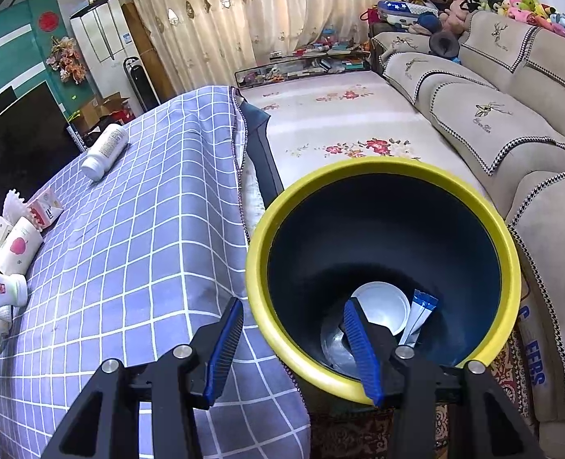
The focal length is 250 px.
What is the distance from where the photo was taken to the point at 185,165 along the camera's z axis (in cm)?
23.2

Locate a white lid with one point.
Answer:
(381, 306)

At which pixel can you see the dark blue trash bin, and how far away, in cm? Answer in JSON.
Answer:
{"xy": [381, 178], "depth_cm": 24.7}

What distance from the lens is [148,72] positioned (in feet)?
6.162

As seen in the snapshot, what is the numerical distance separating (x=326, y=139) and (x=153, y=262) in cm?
114.9

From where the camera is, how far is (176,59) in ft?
6.724

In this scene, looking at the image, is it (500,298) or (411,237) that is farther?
(411,237)

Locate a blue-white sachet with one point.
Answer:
[420, 313]

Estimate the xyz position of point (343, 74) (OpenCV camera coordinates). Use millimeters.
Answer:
(506, -1343, 1835)

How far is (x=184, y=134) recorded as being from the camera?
0.282 meters

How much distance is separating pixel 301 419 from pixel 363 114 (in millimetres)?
1459

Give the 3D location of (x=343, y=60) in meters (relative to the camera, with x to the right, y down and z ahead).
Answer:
(0.532, -1.542, 1.864)

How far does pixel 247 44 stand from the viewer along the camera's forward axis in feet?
6.712

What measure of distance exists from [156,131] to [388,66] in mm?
1754

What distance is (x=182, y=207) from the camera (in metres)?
0.191

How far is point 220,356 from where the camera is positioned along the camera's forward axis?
0.258 feet

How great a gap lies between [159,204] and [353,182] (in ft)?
0.627

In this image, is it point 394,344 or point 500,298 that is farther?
point 500,298

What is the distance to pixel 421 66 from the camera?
3.483ft

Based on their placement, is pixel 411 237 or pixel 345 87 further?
pixel 345 87
